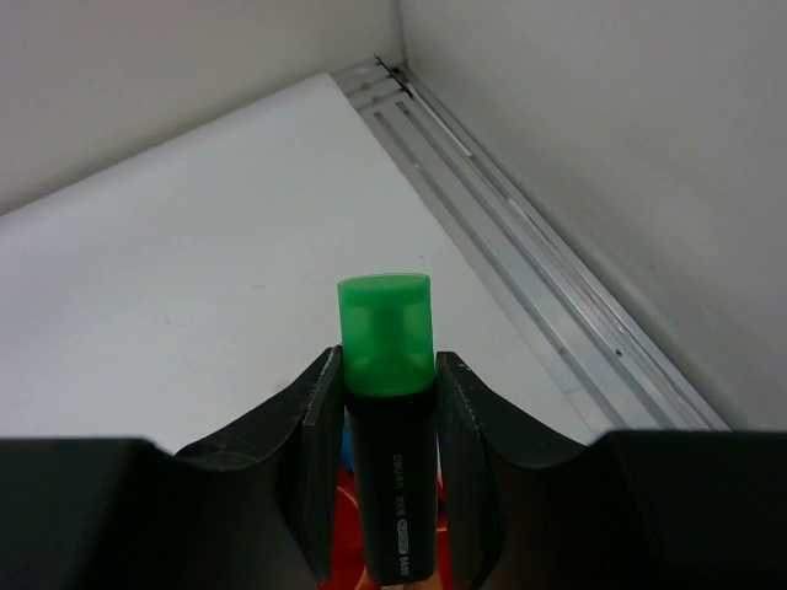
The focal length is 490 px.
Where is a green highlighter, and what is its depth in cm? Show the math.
Position in the image: (384, 307)
Edge pixels: (351, 431), (434, 426)
Apparent size = √((434 − 351)² + (431 − 426)²) = 83 px
Actual size ≈ 2.3 cm
Distance = focal length × actual size / apparent size = 490 × 2.3 / 83 = 13.6 cm
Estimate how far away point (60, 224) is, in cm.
51.3
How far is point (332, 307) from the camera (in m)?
0.428
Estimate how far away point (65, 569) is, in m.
0.030
